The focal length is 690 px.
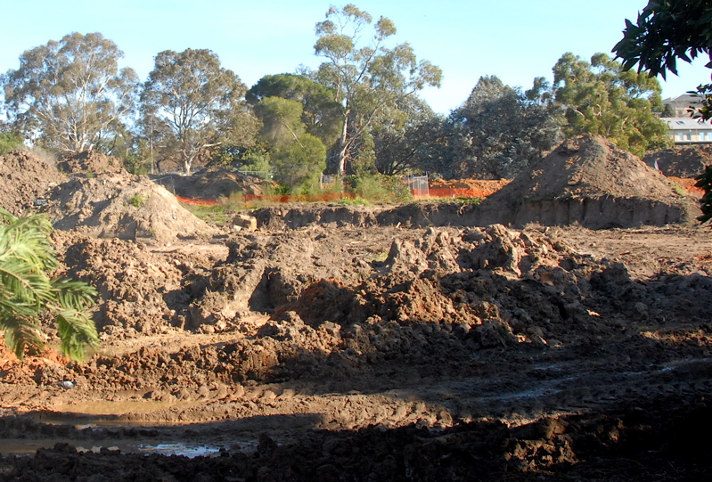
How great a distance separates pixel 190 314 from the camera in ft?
35.2

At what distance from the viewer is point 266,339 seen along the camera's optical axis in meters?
8.49

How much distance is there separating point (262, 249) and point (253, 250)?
172 millimetres

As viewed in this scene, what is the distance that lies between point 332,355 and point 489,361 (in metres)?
1.93

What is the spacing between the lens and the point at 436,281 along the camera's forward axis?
977cm

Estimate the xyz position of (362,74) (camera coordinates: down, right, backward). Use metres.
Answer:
(-9.67, 0.36, -39.88)

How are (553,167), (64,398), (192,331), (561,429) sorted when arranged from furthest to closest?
1. (553,167)
2. (192,331)
3. (64,398)
4. (561,429)

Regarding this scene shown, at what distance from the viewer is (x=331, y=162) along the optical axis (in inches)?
1745

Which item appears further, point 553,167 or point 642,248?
point 553,167

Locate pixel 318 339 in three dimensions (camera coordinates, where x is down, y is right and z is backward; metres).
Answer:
(1.23, -0.47, -8.60)

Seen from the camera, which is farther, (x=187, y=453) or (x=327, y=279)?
(x=327, y=279)

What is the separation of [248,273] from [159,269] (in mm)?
1781

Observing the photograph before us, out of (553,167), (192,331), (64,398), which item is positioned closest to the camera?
(64,398)

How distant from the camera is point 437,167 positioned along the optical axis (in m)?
42.8

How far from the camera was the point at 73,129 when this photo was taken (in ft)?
149

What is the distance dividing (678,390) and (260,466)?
4369 millimetres

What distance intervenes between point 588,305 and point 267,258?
5437 mm

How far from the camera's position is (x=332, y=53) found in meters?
39.1

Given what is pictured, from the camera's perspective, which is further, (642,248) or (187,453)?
(642,248)

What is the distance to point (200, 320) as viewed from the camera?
10.6m

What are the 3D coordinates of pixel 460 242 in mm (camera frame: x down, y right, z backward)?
(32, 1893, -12469)

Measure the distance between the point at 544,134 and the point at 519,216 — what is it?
58.5 feet

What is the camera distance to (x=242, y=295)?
36.4 feet
